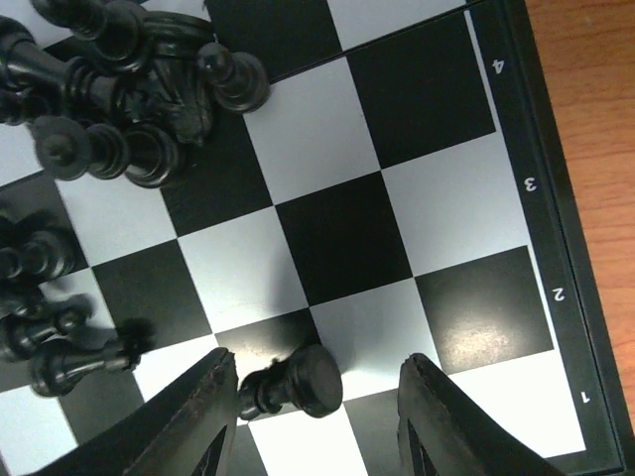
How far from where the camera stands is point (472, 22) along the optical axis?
0.10 metres

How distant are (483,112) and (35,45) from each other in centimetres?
12.0

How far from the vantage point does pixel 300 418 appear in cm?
12.1

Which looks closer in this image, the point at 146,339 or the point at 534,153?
the point at 534,153

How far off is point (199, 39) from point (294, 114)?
0.03 metres

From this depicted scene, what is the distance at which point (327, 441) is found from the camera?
12.1cm

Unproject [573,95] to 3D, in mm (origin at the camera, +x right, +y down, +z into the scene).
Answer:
(75, -41, 112)

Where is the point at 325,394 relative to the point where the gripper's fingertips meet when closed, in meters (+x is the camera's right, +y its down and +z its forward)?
(0.001, 0.010, 0.008)

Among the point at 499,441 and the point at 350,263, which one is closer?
the point at 499,441

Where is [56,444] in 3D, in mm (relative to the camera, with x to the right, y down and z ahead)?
(-92, 73, 135)

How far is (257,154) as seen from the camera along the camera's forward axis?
10.9cm

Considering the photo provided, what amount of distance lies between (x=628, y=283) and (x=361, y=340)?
0.275ft

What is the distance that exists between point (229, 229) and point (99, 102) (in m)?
0.05

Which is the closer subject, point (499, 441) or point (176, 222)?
point (499, 441)

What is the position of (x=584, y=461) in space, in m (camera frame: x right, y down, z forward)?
(0.079, 0.066, 0.113)

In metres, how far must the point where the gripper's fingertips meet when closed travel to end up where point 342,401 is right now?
0.03

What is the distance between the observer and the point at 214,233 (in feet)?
0.38

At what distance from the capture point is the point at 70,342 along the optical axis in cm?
12.0

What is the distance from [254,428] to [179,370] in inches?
1.20

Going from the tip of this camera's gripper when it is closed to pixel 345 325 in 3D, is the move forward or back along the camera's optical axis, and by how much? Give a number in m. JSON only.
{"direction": "forward", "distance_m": 0.019}

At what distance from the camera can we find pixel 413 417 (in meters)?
0.09

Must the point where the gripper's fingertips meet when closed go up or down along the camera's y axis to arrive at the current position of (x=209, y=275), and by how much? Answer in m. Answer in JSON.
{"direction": "up", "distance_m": 0.021}

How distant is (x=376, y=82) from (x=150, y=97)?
2.35 inches

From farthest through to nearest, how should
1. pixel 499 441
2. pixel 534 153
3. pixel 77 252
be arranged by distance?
pixel 77 252, pixel 534 153, pixel 499 441

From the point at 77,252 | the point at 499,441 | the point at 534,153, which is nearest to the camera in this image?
the point at 499,441

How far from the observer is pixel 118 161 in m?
0.09

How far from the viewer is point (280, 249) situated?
11.3 centimetres
